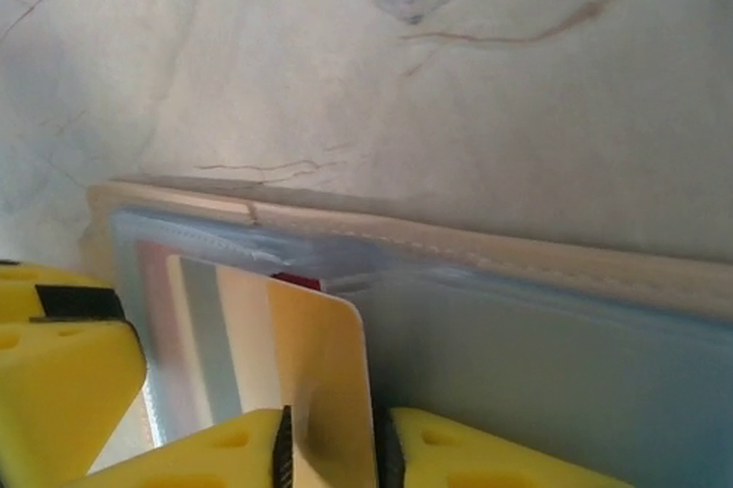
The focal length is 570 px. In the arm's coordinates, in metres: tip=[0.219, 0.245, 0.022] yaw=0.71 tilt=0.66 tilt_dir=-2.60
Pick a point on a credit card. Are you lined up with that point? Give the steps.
Credit card: at (318, 366)
Going straight down, the gripper lands at: (338, 434)
Gap right in the picture ≈ -0.006 m
Gap up in the picture ≈ 0.009 m
Picture right, in the arm's axes = (cos(yaw), sin(yaw)) = (cos(0.71), sin(0.71)) = (0.758, 0.652)
Picture up, in the arm's axes = (-sin(yaw), cos(yaw)) = (-0.652, 0.758)
Move = gap right * picture right + gap up * picture up = -0.006 * (0.758, 0.652) + 0.009 * (-0.652, 0.758) = (-0.010, 0.003) m
Goal = tip + move = (0.219, 0.245) + (-0.010, 0.003) = (0.209, 0.248) m
Distance to move = sqrt((-0.010)^2 + 0.003^2) = 0.010 m
Lined up (within 0.02 m)? 0.010 < 0.02, so yes
